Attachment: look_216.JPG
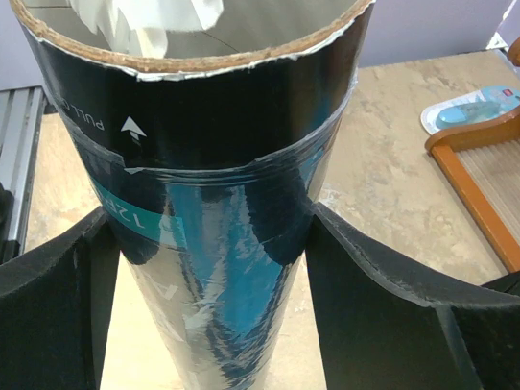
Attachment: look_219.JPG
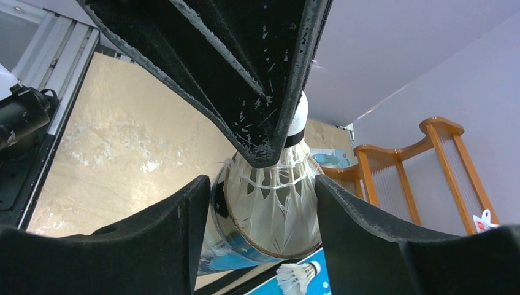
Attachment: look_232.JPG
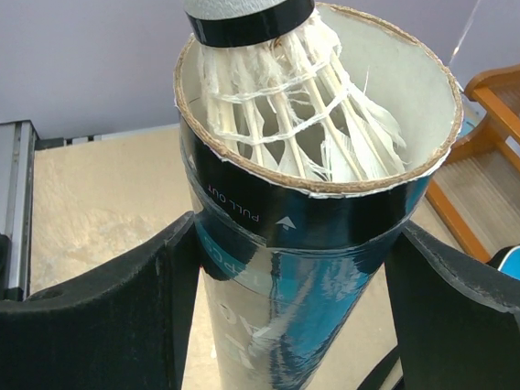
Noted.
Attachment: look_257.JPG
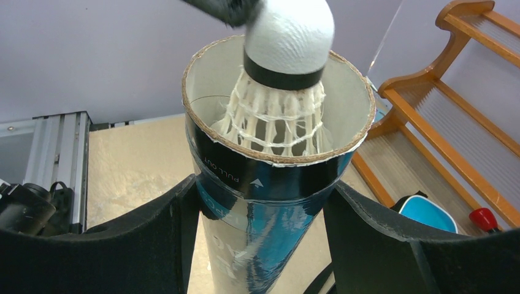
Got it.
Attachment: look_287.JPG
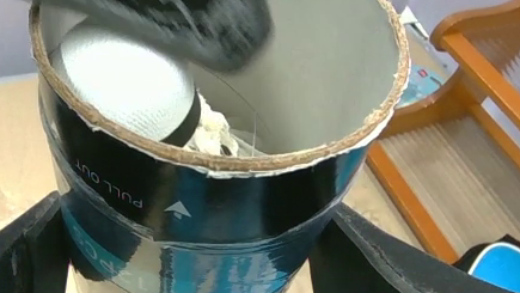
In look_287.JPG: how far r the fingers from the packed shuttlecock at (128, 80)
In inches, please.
2.6 inches
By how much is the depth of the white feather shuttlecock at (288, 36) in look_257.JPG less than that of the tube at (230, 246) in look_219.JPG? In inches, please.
2.9 inches
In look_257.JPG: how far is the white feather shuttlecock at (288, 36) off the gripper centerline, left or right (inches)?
right: 0.3 inches
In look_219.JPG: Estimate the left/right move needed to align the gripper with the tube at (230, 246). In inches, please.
left: 0.7 inches
